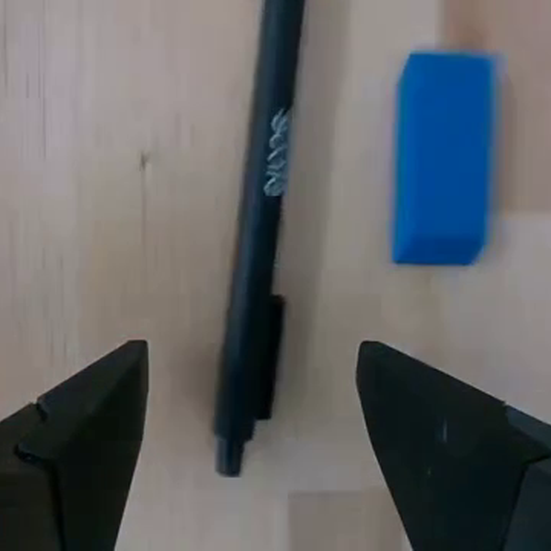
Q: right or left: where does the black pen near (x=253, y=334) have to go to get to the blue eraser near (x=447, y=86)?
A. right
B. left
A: A
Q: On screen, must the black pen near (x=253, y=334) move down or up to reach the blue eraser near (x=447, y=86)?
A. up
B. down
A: A
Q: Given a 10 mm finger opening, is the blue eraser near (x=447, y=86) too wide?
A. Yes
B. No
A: A
